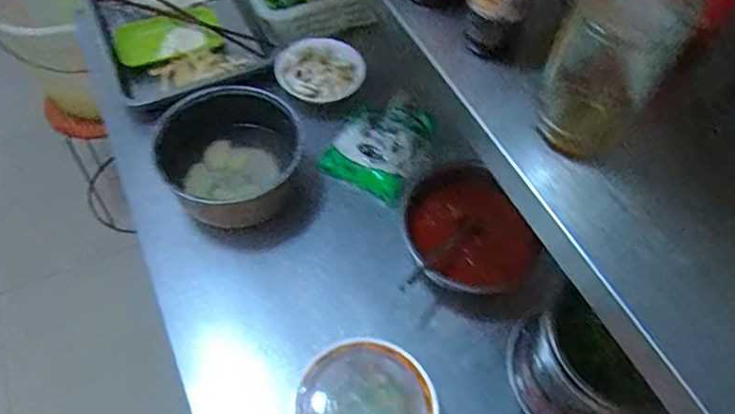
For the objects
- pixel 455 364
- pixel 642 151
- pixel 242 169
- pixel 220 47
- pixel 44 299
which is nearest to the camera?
pixel 642 151

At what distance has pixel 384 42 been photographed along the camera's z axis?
1074mm

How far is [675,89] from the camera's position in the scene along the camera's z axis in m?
0.446

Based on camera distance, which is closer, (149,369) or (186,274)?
(186,274)

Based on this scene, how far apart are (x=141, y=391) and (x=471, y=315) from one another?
1.252 m

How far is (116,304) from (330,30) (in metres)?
1.090

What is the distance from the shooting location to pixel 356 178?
2.841ft

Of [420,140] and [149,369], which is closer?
[420,140]

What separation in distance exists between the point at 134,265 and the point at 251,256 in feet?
3.226

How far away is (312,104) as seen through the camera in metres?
0.913

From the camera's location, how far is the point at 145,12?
100.7 centimetres

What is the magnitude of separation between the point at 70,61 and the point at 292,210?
2.188 feet

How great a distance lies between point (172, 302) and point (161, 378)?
1.022 metres

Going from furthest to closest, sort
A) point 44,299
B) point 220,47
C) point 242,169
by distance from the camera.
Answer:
point 44,299, point 220,47, point 242,169

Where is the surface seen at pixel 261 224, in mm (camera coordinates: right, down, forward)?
(-153, 25, 788)

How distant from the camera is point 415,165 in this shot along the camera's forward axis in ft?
2.775

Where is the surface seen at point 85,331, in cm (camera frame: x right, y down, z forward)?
(-82.4, 36.3, 156.8)

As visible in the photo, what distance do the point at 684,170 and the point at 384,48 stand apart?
2.324 ft

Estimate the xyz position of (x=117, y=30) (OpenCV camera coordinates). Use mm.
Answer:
(-470, -332, 1020)

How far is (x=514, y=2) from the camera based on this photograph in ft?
1.380

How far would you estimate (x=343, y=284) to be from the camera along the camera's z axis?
75.4 centimetres

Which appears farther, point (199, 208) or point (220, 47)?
point (220, 47)

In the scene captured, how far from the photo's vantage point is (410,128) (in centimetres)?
87.4
